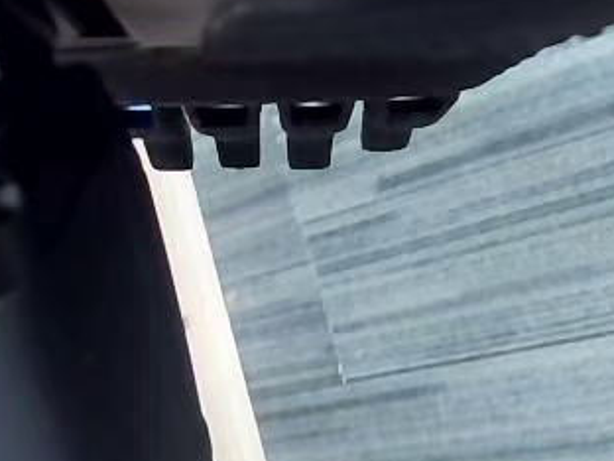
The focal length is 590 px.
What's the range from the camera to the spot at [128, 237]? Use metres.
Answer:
0.059
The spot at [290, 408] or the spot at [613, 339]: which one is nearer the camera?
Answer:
spot at [613, 339]
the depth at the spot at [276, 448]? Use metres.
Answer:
0.673
